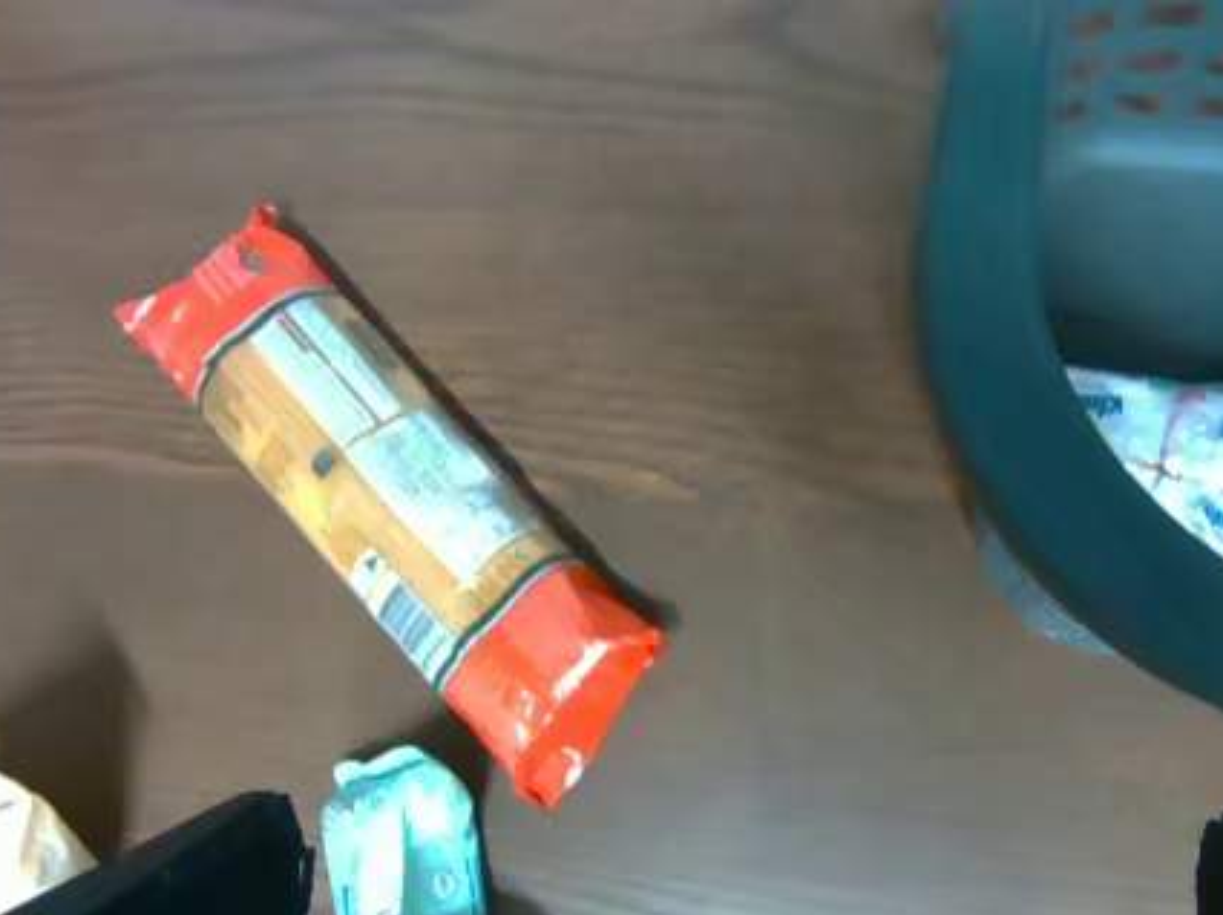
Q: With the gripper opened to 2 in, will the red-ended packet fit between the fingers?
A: no
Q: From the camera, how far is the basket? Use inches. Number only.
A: 15.9
